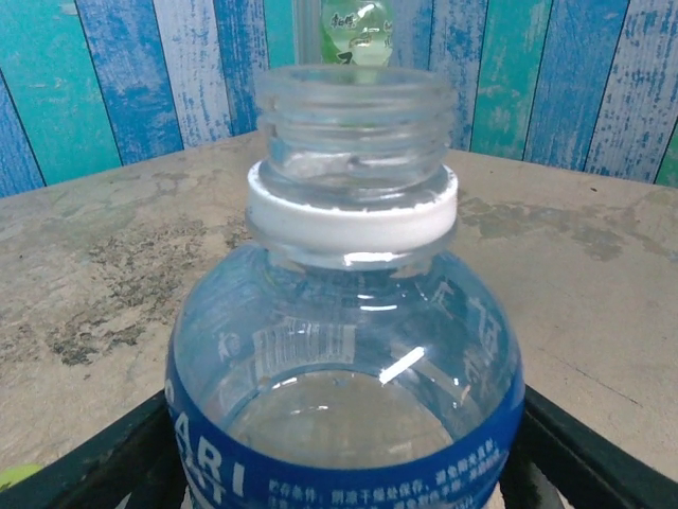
Operator: To aim straight at the green bottle @ column 356, row 27, how far up or down in the end effector's frame should the gripper travel? (in m)
Robot: up 0.087 metres
Operator: For alignment with the green bottle @ column 356, row 27, would you move the gripper left or right?
Robot: right
Operator: Need depth of the green bottle @ column 356, row 27 from the camera. (in m)
Robot: 0.349 metres
